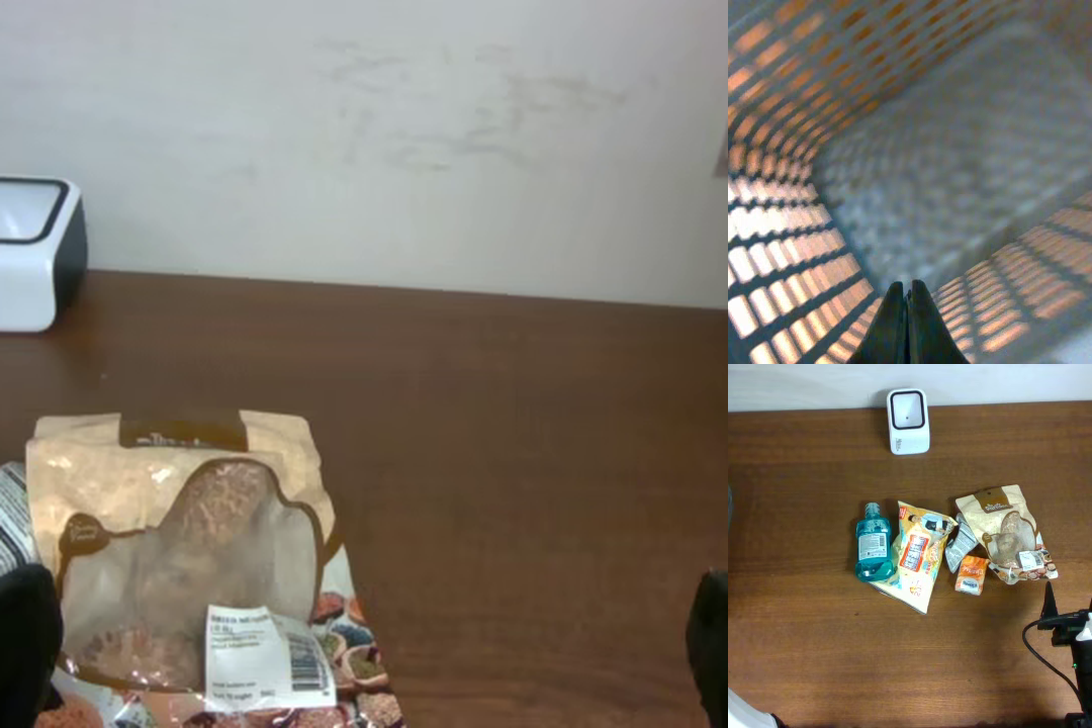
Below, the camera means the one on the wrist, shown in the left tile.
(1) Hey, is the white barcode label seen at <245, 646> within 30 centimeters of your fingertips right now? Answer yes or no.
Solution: Yes
